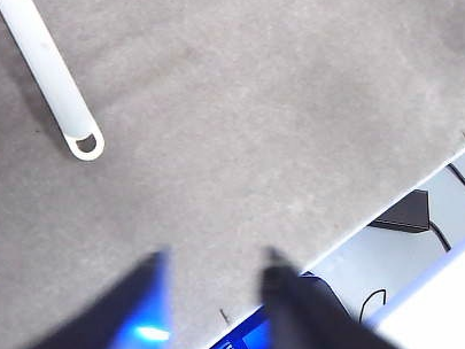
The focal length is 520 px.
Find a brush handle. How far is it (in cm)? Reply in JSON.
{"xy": [22, 28], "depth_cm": 29.3}
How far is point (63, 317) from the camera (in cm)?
27.2
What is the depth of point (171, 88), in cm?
32.6
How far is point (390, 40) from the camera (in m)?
0.385
